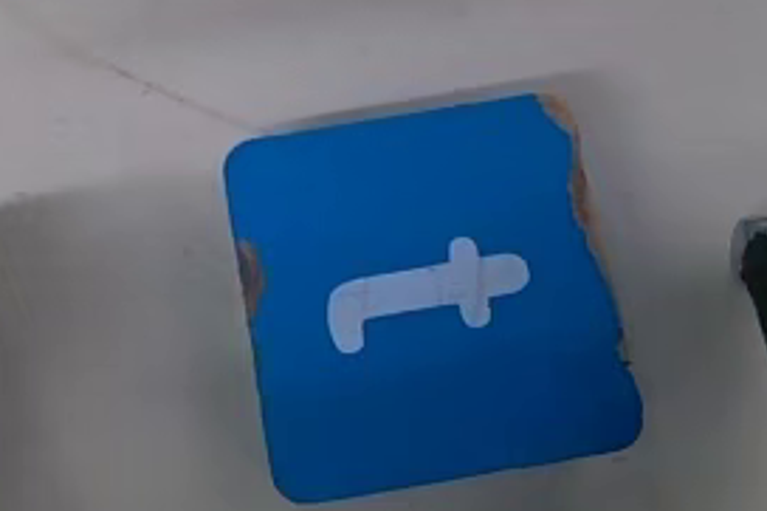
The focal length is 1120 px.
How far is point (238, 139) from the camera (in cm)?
10.9
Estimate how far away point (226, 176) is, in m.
0.10
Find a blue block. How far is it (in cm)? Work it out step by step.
Location: (432, 317)
Opposite edges: (400, 116), (462, 475)
Size in the image = √((462 − 400)² + (475 − 116)²) = 364 px
Real size ≈ 3.2 cm
Distance = focal length × real size / size in the image = 1120 × 3.2 / 364 = 9.8 cm
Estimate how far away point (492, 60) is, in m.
0.11
